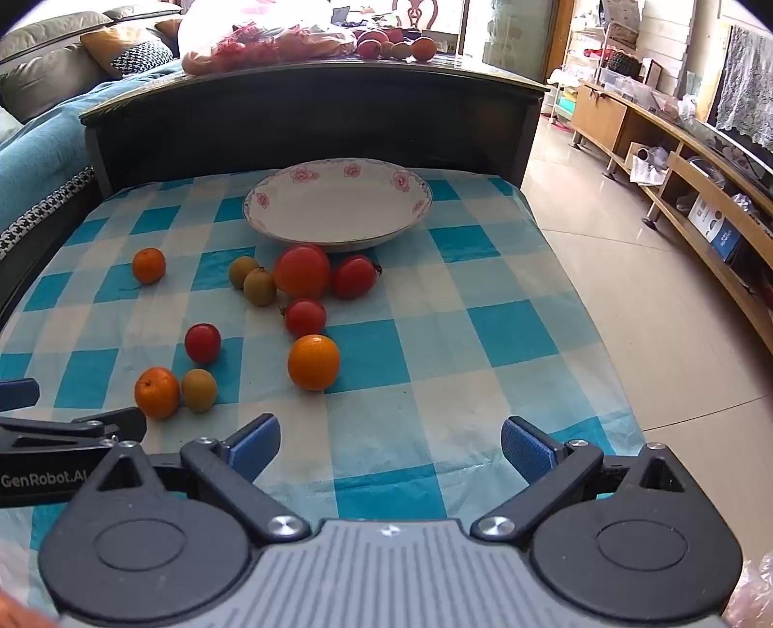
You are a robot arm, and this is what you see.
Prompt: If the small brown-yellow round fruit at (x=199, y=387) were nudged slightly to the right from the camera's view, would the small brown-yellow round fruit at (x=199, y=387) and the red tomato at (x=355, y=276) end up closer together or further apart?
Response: closer together

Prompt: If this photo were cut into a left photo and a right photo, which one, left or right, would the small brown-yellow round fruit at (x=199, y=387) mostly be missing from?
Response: right

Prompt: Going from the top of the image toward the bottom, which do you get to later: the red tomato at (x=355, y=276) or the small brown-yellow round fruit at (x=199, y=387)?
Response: the small brown-yellow round fruit

